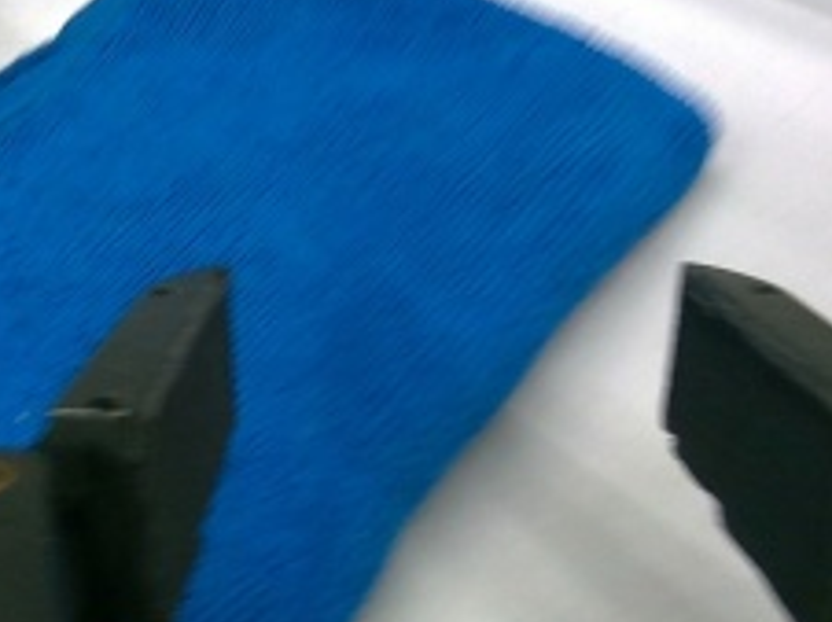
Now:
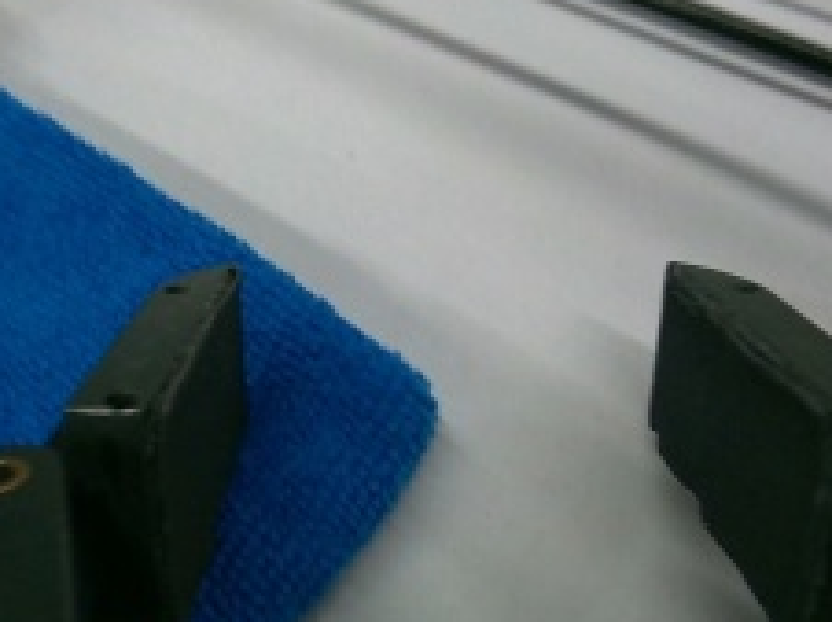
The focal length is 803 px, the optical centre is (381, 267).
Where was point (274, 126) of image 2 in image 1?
out of view
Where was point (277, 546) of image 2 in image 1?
[613, 203]
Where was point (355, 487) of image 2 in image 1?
[657, 178]
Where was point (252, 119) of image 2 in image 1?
out of view
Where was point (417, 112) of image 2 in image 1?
out of view
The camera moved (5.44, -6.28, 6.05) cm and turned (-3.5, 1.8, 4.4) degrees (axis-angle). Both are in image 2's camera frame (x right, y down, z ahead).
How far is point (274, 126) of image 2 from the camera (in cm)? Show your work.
Same point in image 1: out of view, so can't triangulate
Depth ≈ 15.1 cm
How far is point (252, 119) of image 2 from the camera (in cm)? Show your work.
Same point in image 1: out of view, so can't triangulate
Depth ≈ 15.3 cm
